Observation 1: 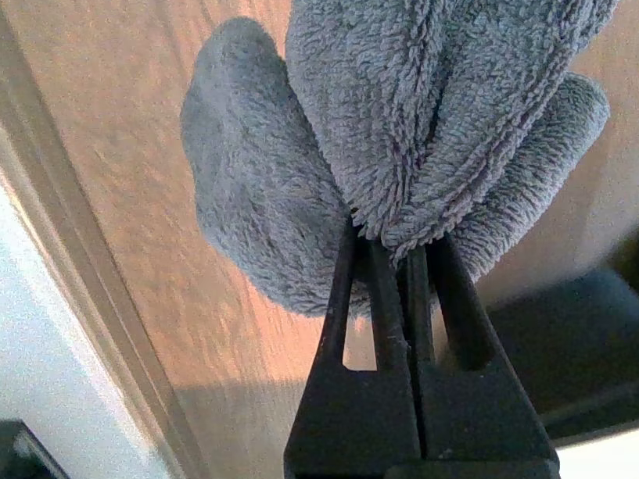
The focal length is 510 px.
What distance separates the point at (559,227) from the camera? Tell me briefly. I'd estimate 51.8 cm.
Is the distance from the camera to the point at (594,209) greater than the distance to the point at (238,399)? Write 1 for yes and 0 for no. 0
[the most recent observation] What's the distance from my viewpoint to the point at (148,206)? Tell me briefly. 50.8 cm from the camera.
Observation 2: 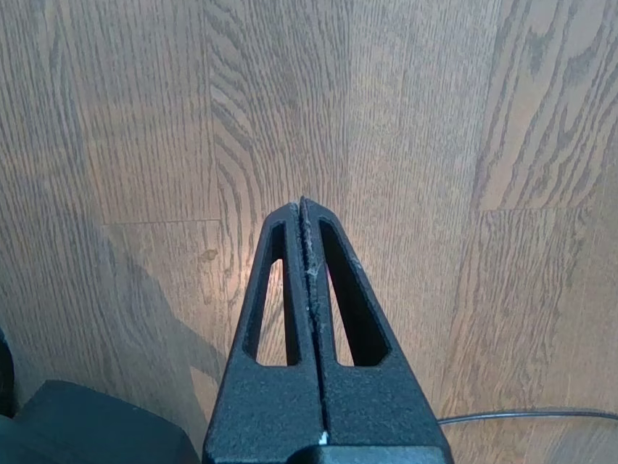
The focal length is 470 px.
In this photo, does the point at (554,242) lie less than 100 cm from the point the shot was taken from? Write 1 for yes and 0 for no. 1
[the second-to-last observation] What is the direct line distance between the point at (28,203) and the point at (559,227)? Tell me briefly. Roughly 49.5 cm.
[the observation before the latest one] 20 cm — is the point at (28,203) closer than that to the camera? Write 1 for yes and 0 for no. 0
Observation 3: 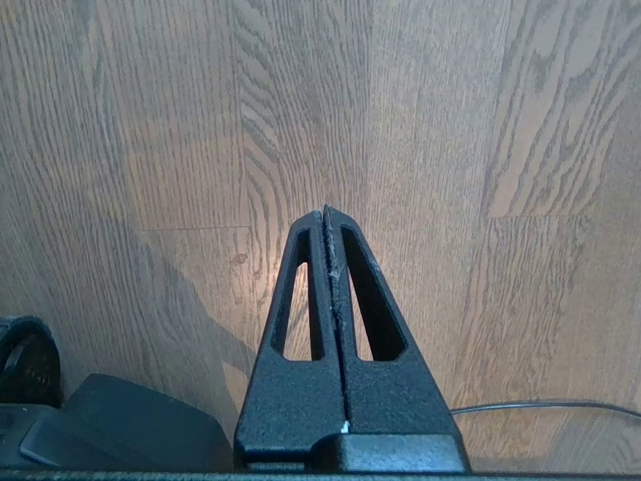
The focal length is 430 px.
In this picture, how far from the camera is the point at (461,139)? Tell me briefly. Maybe 44.3 cm.
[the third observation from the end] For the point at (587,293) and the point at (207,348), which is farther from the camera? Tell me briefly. The point at (207,348) lies farther out.
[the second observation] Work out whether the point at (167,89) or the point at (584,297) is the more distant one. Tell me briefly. The farther one is the point at (584,297).
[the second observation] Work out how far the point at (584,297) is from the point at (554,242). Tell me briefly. Just about 8.3 cm.
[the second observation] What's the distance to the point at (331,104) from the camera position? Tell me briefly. I'd estimate 43.0 cm.
